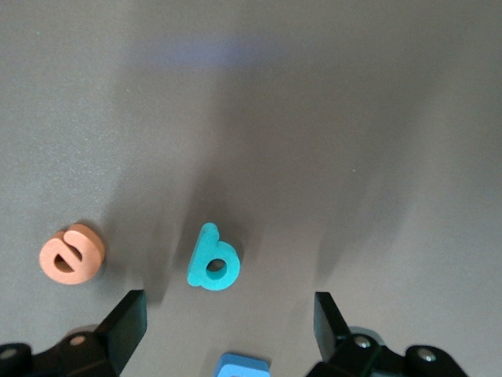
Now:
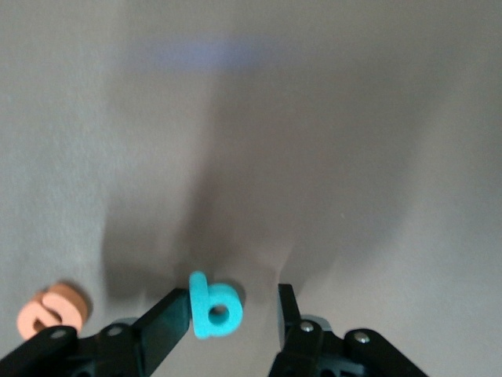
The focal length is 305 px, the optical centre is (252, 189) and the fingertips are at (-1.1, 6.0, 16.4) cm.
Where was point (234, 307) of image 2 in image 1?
[233, 264]
